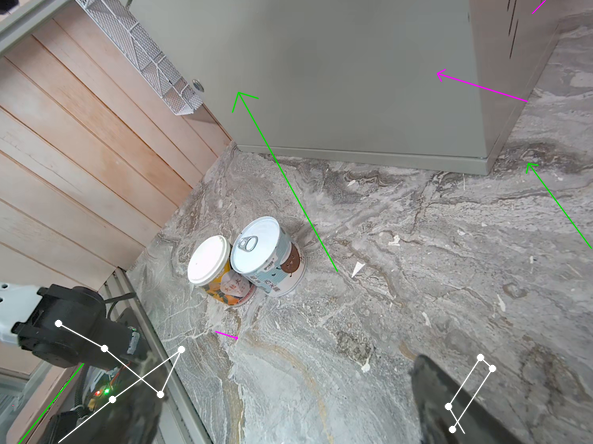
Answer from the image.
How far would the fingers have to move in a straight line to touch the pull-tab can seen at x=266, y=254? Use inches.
8.1 inches

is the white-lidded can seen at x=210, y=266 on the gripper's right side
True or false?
false

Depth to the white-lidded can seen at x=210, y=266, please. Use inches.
12.8 inches

